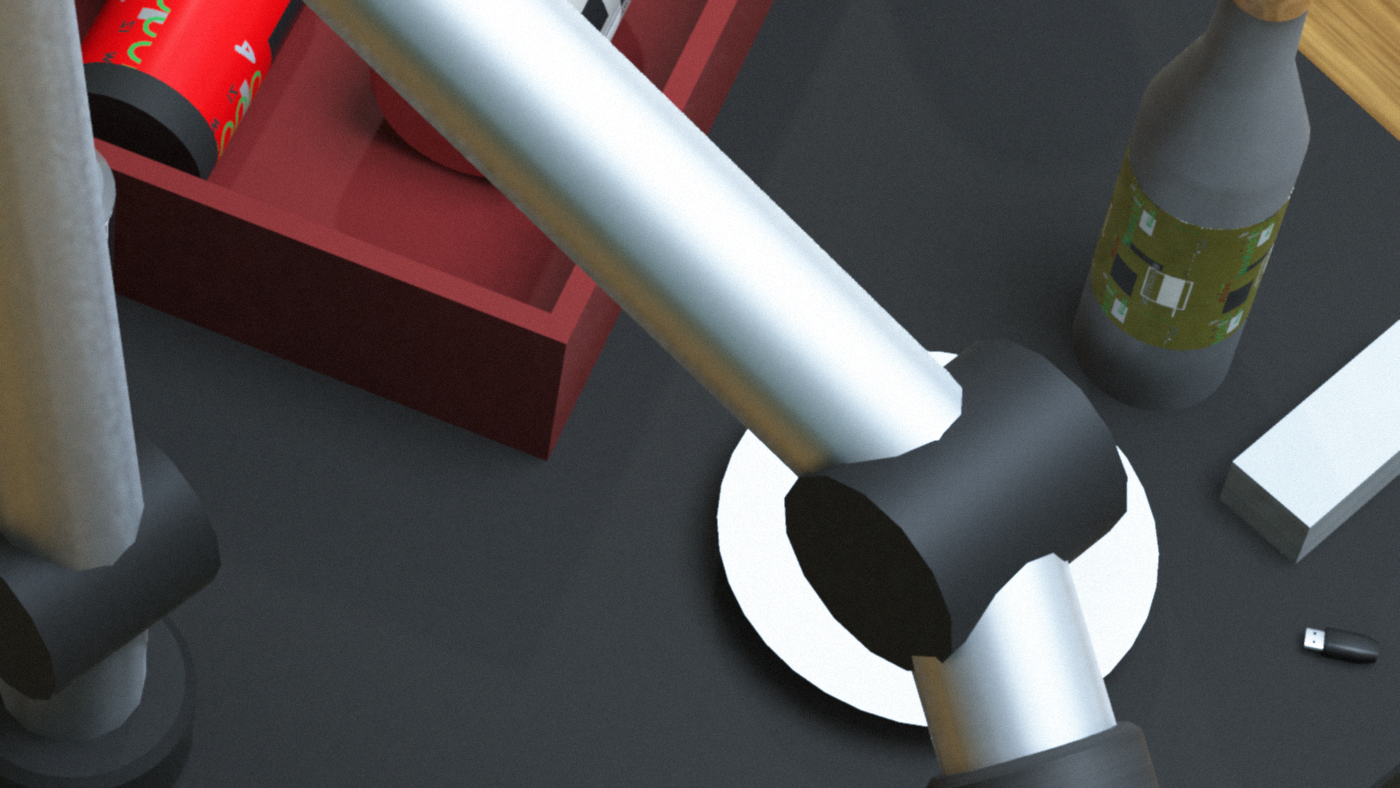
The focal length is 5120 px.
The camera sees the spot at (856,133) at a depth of 1.94 m.
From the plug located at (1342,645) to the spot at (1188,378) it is 0.12 m.
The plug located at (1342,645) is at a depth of 1.83 m.
